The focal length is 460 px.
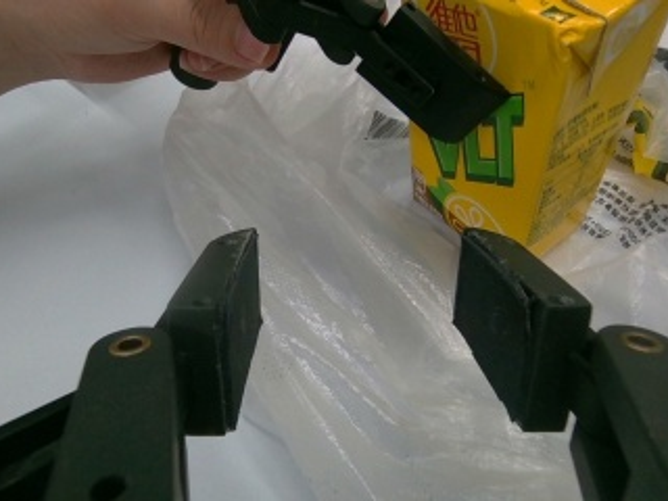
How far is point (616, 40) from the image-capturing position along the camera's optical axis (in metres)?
0.11

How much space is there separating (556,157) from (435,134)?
0.04m

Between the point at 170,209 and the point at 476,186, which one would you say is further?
the point at 170,209

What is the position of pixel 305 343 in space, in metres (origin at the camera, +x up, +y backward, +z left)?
(-0.038, -0.186, 0.012)

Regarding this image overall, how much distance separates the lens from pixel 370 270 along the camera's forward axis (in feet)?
0.66

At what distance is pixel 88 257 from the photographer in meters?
0.24

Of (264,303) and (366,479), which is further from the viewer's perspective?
(264,303)

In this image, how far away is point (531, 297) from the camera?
7.2 centimetres

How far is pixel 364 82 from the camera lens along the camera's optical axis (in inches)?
8.79

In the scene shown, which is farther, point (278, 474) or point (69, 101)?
point (69, 101)

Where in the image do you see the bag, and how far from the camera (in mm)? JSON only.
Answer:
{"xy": [328, 314], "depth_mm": 192}

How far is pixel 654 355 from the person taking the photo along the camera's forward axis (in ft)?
0.20

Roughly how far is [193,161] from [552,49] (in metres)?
0.21

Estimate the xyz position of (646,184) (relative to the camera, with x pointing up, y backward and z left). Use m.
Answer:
(0.029, -0.197, -0.136)

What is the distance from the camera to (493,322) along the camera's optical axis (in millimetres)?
84

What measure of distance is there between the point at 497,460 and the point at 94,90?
35.8 centimetres

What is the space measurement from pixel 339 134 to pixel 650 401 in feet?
0.61

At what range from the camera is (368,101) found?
0.22 metres
